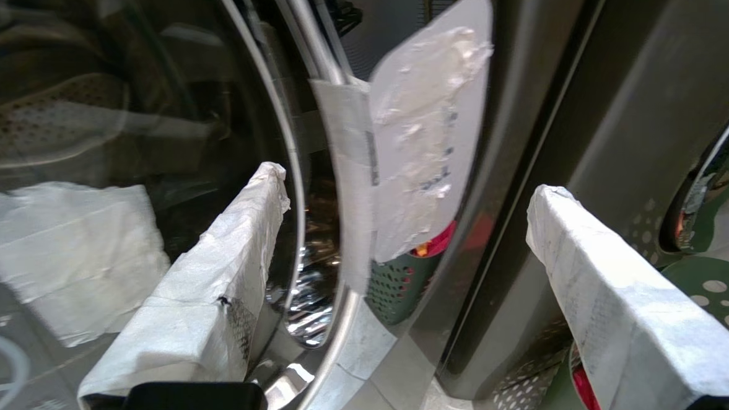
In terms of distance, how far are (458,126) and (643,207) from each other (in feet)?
0.697

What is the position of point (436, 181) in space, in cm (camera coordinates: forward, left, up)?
(15.4, -2.7, 0.9)

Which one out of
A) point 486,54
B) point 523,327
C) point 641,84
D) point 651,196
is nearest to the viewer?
point 486,54

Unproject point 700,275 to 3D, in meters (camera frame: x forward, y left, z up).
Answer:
(0.431, -0.371, -0.078)

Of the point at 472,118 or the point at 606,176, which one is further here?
the point at 606,176

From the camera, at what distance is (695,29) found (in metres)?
0.173

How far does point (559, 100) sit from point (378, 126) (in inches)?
5.37

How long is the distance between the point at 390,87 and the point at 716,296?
0.512 meters

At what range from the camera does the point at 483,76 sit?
138mm

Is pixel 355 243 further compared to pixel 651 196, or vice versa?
pixel 651 196

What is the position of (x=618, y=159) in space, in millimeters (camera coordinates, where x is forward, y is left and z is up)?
(230, -148, 27)

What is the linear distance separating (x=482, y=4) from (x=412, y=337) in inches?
8.82

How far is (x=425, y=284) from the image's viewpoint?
240mm

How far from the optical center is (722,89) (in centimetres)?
20.3

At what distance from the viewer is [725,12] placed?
0.168 meters

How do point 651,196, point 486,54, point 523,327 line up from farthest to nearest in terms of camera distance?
1. point 523,327
2. point 651,196
3. point 486,54

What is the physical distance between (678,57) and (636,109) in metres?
0.029

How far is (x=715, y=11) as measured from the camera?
6.57 inches

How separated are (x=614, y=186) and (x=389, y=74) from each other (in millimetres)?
207

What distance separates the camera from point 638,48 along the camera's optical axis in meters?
0.179

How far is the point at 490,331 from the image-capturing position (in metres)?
0.382

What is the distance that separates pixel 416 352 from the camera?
1.012 ft

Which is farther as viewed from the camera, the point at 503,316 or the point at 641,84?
the point at 503,316
